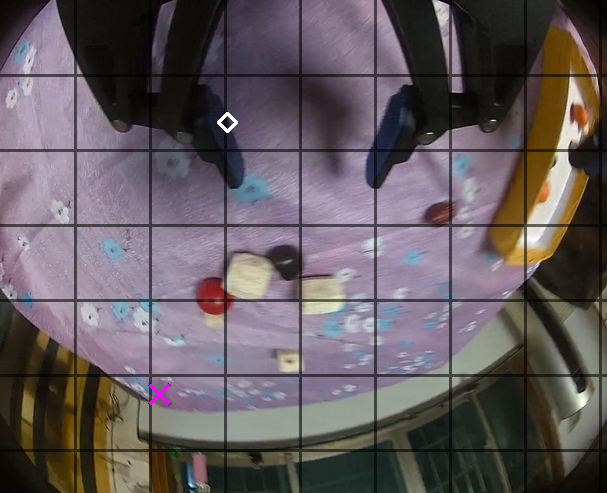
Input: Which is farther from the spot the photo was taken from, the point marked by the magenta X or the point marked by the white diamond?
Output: The point marked by the magenta X is deeper.
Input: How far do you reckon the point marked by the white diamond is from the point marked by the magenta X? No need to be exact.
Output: It comes to 17 inches.
